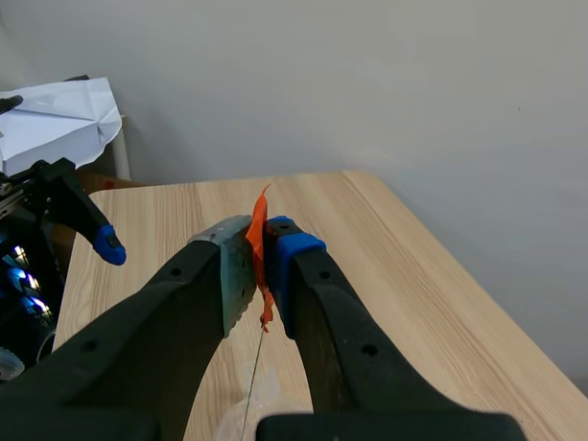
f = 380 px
<question>How far is point (250, 344) to point (330, 37) in meters? A rough figure will do. Reply in plain English.</question>
<answer>The segment joining point (250, 344) and point (330, 37) has a length of 0.59m.</answer>
<question>How far is point (60, 321) to point (417, 176) in meters? A rough figure will do. Reply in plain English.</question>
<answer>The segment joining point (60, 321) and point (417, 176) has a length of 0.71m.</answer>
<question>How far is point (80, 49) to point (229, 99) in meters? A rough figure will do. Reply in plain English.</question>
<answer>The segment joining point (80, 49) and point (229, 99) has a length of 0.36m.</answer>
<question>Which is closer to where the photo was taken from, point (60, 321) or point (330, 37)? Reply in plain English.</question>
<answer>Checking point (60, 321) against point (330, 37), the one with less depth is point (60, 321).</answer>
<question>I need to know which of point (470, 97) and point (229, 99) is farther from the camera. Reply in plain English.</question>
<answer>Of point (470, 97) and point (229, 99), the more remote from the camera is point (229, 99).</answer>
